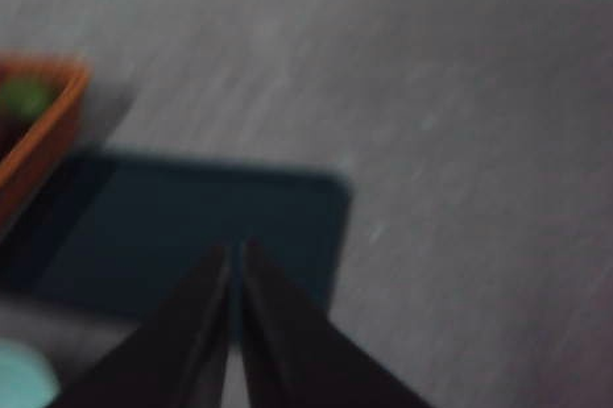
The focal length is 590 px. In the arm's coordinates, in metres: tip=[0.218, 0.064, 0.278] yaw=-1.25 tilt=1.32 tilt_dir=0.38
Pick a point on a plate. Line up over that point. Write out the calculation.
Plate: at (182, 230)
Spot straight below the gripper: below the picture
Offset right in the picture ≈ -0.094 m
Offset up in the picture ≈ 0.249 m
Picture right, in the arm's axes = (cos(yaw), sin(yaw)) = (cos(-1.25), sin(-1.25)) = (0.315, -0.949)
Picture up, in the arm's axes = (-sin(yaw), cos(yaw)) = (0.949, 0.315)
Move = offset right · picture right + offset up · picture up = -0.094 · (0.315, -0.949) + 0.249 · (0.949, 0.315) = (0.207, 0.168) m
Goal = tip + move = (0.218, 0.064) + (0.207, 0.168) = (0.425, 0.232) m
Distance to move = √(0.207² + 0.168²) = 0.267 m
Lined up before moving (within 0.02 m)? 0.267 ≥ 0.02, so no
